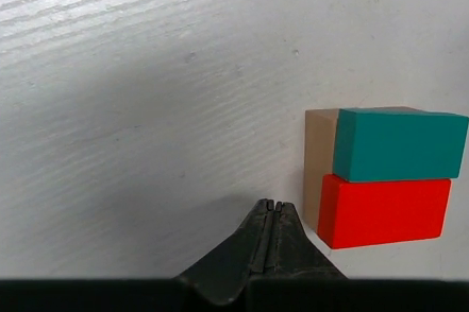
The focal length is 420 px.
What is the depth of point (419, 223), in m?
0.162
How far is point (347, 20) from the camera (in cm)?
16.8
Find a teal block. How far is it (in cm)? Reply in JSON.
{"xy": [400, 144], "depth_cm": 14.9}
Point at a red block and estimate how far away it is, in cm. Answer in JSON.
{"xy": [384, 211], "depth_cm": 15.4}
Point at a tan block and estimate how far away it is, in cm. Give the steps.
Location: (318, 155)
Endpoints: (310, 227), (322, 109)
Size in pixels = sqrt((322 - 310)^2 + (227 - 109)^2) = 119 px
Real size ≈ 5.1 cm
Distance from the camera = focal length * real size / size in pixels = 420 * 5.1 / 119 = 18.0 cm
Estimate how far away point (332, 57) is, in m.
0.170
